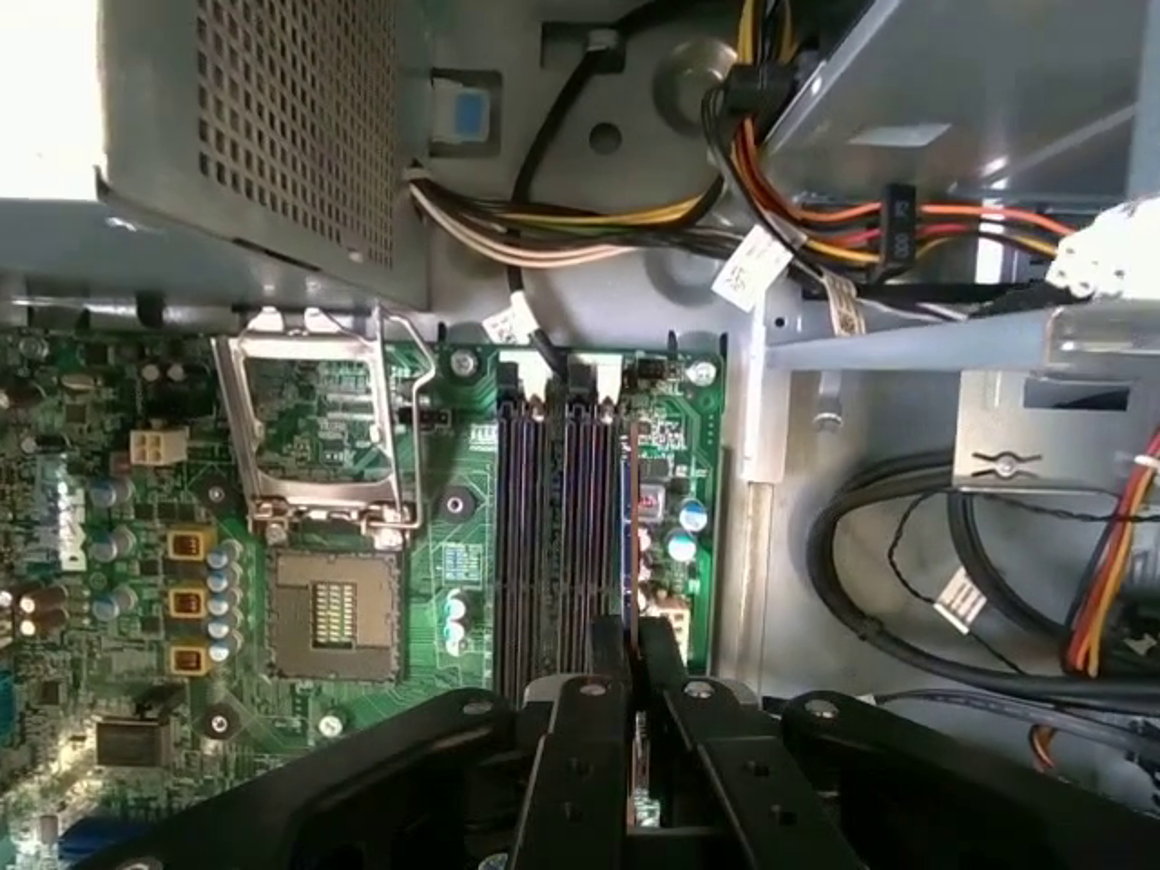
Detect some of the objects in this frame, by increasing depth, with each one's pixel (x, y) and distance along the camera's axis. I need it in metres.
black cable: [713, 129], 0.161 m
black cable: [769, 35], 0.175 m
metal drive bracket: [1005, 444], 0.175 m
multicolored wire bundle: [1084, 649], 0.186 m
black cable: [1121, 695], 0.200 m
black cable: [961, 515], 0.205 m
white plastic connector: [153, 448], 0.210 m
multicolored wire bundle: [519, 232], 0.210 m
white plastic connector: [675, 609], 0.214 m
metal drive bracket: [377, 510], 0.217 m
black cable: [1122, 738], 0.225 m
black cable: [889, 468], 0.226 m
green computer motherboard: [164, 651], 0.227 m
white plastic connector: [961, 600], 0.232 m

